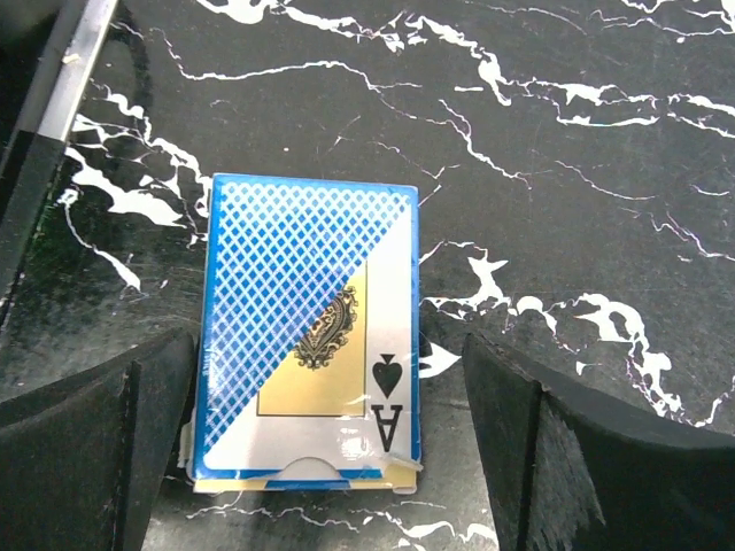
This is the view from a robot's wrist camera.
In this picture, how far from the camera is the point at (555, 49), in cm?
20.5 cm
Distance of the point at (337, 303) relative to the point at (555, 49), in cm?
14.3 cm
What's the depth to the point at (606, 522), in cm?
7.0 cm
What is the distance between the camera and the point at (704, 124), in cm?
20.9 cm
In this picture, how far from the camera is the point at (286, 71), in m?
0.185 m
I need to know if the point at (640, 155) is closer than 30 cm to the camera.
yep
